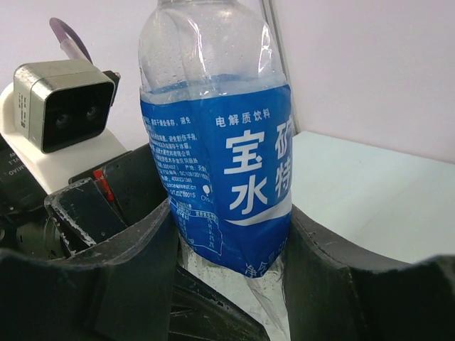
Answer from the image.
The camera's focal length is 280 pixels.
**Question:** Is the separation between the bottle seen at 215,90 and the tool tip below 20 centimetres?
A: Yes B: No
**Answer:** A

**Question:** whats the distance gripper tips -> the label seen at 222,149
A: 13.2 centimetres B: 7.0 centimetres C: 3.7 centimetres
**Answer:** B

